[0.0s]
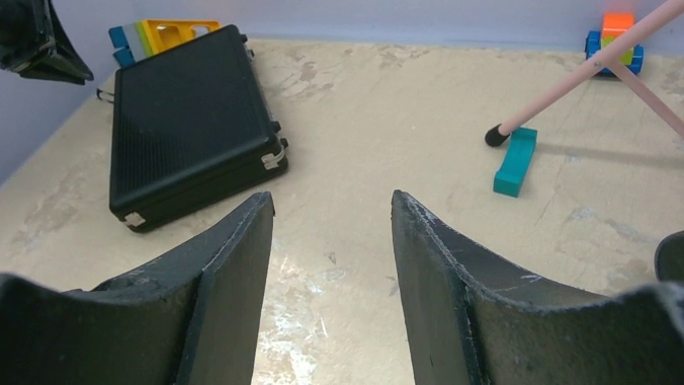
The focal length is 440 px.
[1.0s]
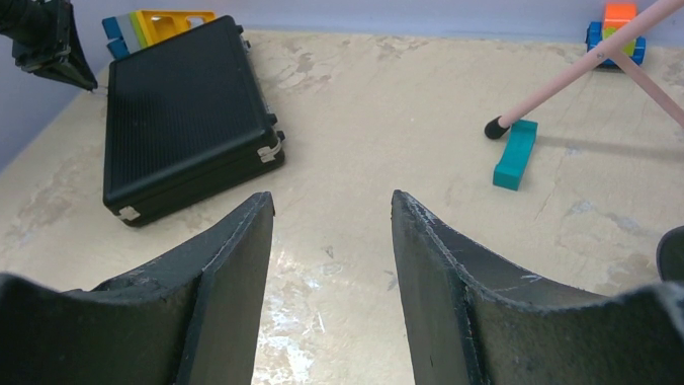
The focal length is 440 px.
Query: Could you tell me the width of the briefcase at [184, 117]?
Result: 20.6 cm
